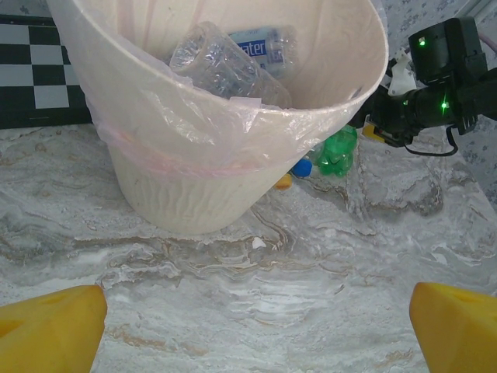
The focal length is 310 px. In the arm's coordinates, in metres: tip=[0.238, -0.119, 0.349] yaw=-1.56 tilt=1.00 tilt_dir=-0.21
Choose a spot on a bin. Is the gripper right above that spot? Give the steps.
Bin: at (196, 155)
Going straight down, the gripper lands at: (168, 345)
Offset right in the picture ≈ -0.016 m, after correcting for the viewing angle (in raw pixels, the point is right of the landing spot)
Offset up in the picture ≈ 0.104 m
Picture right, in the arm's axes = (cos(yaw), sin(yaw)) = (cos(-1.56), sin(-1.56)) = (0.011, -1.000)
Picture up, in the arm's axes = (-sin(yaw), cos(yaw)) = (1.000, 0.011)
Move = offset right × picture right + offset up × picture up = -0.016 × (0.011, -1.000) + 0.104 × (1.000, 0.011) = (0.104, 0.017) m
Target = tip + move = (0.238, -0.119) + (0.104, 0.017) = (0.342, -0.102) m
Length of the move = √(0.104² + 0.017²) = 0.105 m
Lined up (within 0.02 m)? 0.105 ≥ 0.02, so no
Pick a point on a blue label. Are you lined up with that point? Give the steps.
Blue label: at (254, 48)
Going straight down, the gripper lands at: (168, 345)
Offset right in the picture ≈ 0.038 m
Offset up in the picture ≈ 0.291 m
Picture right, in the arm's axes = (cos(yaw), sin(yaw)) = (cos(-1.56), sin(-1.56)) = (0.011, -1.000)
Picture up, in the arm's axes = (-sin(yaw), cos(yaw)) = (1.000, 0.011)
Move = offset right × picture right + offset up × picture up = 0.038 × (0.011, -1.000) + 0.291 × (1.000, 0.011) = (0.291, -0.035) m
Target = tip + move = (0.238, -0.119) + (0.291, -0.035) = (0.529, -0.154) m
Length of the move = √(0.291² + (-0.035)²) = 0.293 m
Lined up (within 0.02 m)? 0.293 ≥ 0.02, so no
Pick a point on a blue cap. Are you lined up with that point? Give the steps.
Blue cap: at (303, 170)
Going straight down, the gripper lands at: (168, 345)
Offset right in the picture ≈ 0.187 m
Offset up in the picture ≈ 0.269 m
Picture right, in the arm's axes = (cos(yaw), sin(yaw)) = (cos(-1.56), sin(-1.56)) = (0.011, -1.000)
Picture up, in the arm's axes = (-sin(yaw), cos(yaw)) = (1.000, 0.011)
Move = offset right × picture right + offset up × picture up = 0.187 × (0.011, -1.000) + 0.269 × (1.000, 0.011) = (0.271, -0.184) m
Target = tip + move = (0.238, -0.119) + (0.271, -0.184) = (0.509, -0.303) m
Length of the move = √(0.271² + (-0.184)²) = 0.328 m
Lined up (within 0.02 m)? 0.328 ≥ 0.02, so no
